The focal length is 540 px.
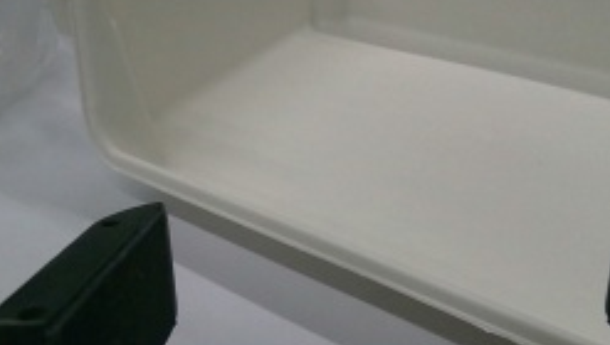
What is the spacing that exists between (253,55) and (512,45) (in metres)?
0.144

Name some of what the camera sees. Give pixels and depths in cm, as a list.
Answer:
- tray [512,141]: 23.4 cm

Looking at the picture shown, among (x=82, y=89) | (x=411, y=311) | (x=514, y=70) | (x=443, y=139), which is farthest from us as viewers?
(x=514, y=70)

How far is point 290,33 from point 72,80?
12.3 centimetres

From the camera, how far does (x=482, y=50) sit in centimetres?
30.1

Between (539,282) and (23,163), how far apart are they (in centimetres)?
21.2

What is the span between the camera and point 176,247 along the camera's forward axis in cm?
19.1

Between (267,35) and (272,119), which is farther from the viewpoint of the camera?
(267,35)

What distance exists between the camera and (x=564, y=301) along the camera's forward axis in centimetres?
16.2

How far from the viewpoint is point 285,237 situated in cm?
16.1

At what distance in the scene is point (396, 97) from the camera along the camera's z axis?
26.7 centimetres

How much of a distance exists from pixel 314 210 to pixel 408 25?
0.170 m

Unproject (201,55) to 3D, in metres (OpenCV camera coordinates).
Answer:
(-0.050, -0.057, 0.269)

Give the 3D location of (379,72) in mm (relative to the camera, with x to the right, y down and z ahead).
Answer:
(41, -54, 290)

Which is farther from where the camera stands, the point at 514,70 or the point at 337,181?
the point at 514,70

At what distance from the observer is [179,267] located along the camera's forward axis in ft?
0.604

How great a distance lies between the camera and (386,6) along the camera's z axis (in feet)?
1.072

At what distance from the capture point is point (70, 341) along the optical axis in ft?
0.211
